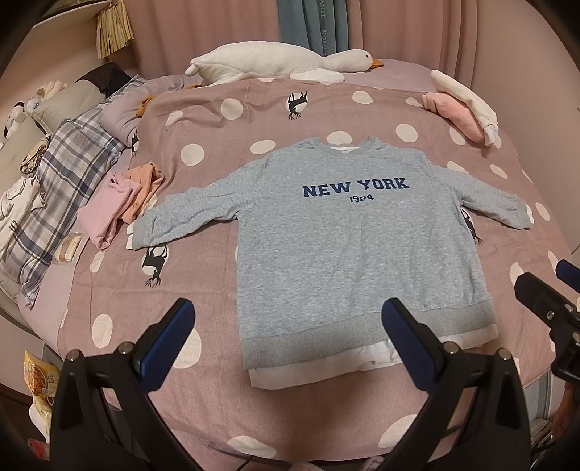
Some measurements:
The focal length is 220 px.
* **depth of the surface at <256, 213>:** 0.395 m
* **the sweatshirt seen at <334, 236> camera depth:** 0.347 m
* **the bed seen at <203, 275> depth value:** 0.337 m
